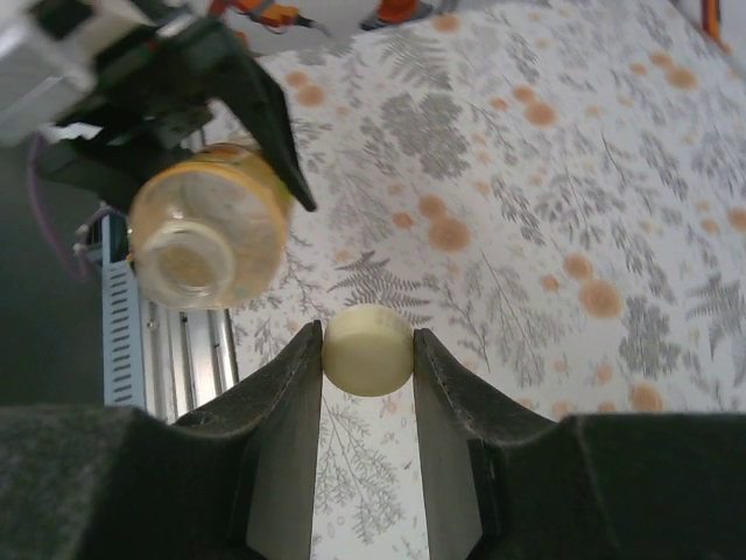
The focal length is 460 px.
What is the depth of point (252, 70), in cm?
21.0
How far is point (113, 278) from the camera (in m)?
0.51
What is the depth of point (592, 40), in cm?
64.9
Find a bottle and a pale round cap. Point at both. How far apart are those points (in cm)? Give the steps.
Bottle: at (182, 228), depth ≈ 15.5 cm
Pale round cap: at (368, 341), depth ≈ 13.5 cm
Gap across the image ≈ 7.3 cm
Depth gap = 15.5 − 13.5 = 2.0 cm
Distance = √(gap across the image² + depth gap²) = √(7.3² + 2.0²) = 7.6 cm
